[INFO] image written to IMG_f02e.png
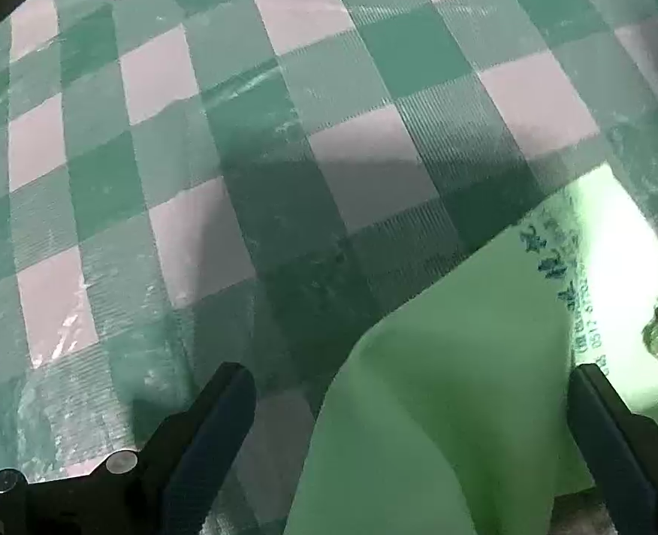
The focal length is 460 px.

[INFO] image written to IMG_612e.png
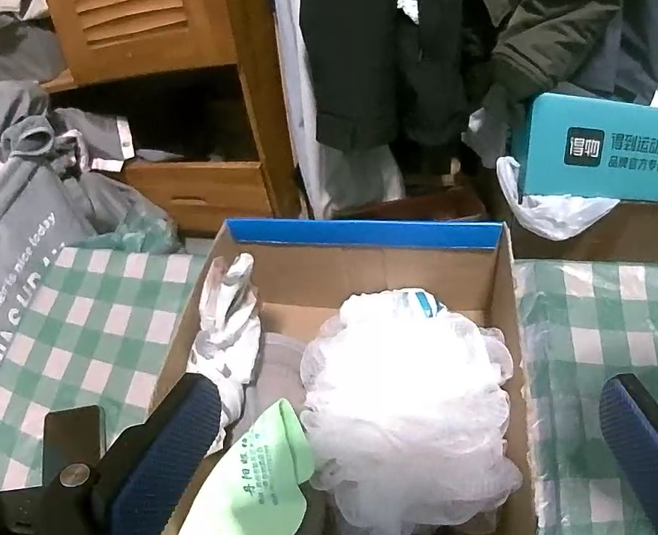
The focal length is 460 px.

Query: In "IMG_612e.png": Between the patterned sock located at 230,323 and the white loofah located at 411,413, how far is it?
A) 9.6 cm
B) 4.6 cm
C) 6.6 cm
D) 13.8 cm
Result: D
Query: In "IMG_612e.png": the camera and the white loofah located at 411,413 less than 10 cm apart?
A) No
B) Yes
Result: A
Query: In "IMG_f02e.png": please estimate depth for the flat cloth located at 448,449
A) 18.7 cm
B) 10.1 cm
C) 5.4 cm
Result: B
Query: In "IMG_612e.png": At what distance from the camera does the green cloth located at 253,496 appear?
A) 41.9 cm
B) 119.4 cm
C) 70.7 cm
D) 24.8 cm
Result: D
